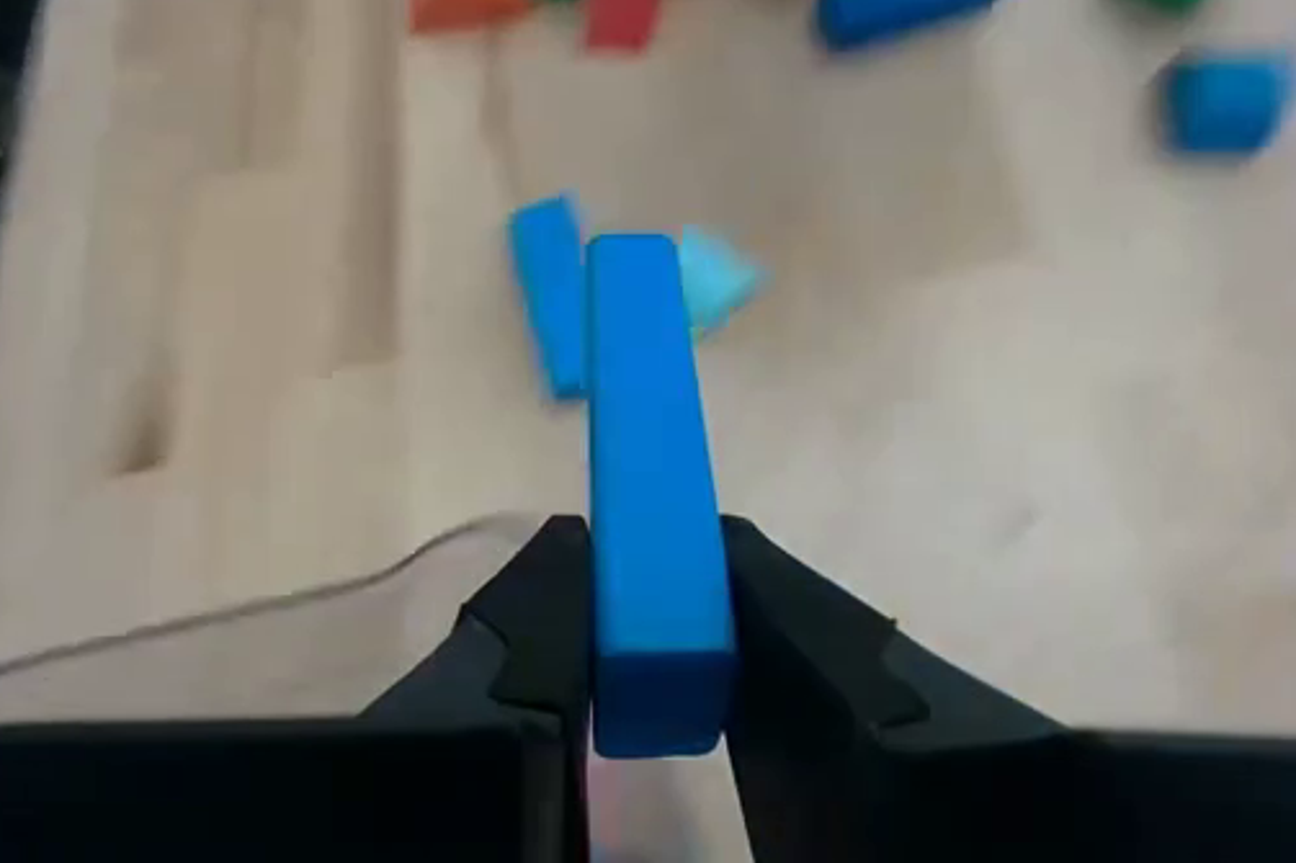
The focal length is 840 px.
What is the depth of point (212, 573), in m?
0.294
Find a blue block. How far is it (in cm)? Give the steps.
Location: (658, 537)
Edges: (590, 496), (714, 494)
Size in pixels = √((714 − 590)² + (496 − 494)²) = 124 px
Actual size ≈ 1.4 cm
Distance from the camera = focal length × actual size ÷ size in pixels = 840 × 1.4 ÷ 124 = 9.5 cm
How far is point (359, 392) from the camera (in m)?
0.313
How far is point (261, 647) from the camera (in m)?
0.282
